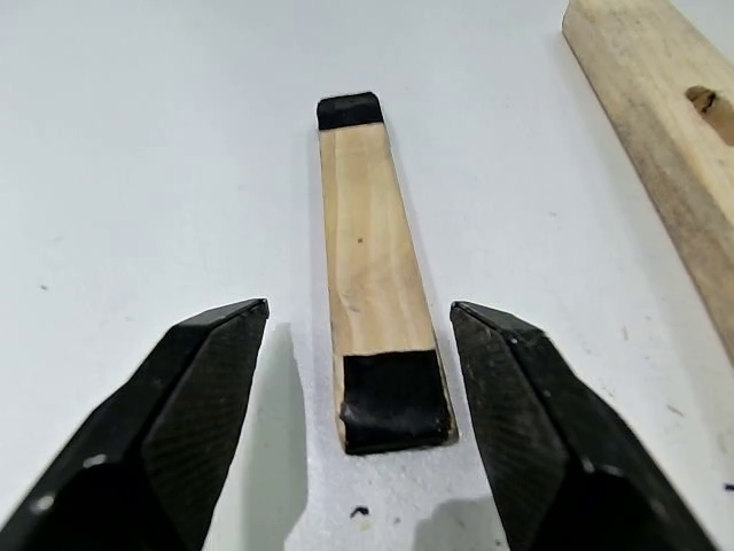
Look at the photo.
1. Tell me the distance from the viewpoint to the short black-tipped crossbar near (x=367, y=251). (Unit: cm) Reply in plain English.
In this image, the depth of the short black-tipped crossbar near (x=367, y=251) is roughly 11.3 centimeters.
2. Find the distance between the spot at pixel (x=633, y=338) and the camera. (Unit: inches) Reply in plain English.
The spot at pixel (x=633, y=338) has a depth from the camera of 4.2 inches.
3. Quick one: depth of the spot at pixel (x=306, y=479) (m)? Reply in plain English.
In camera coordinates, the spot at pixel (x=306, y=479) has a depth of 0.094 meters.
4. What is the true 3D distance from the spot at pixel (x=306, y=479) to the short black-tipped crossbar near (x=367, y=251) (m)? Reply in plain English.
The 3D distance between the spot at pixel (x=306, y=479) and the short black-tipped crossbar near (x=367, y=251) comes to 0.069 meters.
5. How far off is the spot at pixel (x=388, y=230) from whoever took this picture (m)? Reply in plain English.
The estimated depth of the spot at pixel (x=388, y=230) from the camera is 0.117 meters.
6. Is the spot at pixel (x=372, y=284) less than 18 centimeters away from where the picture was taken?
Yep
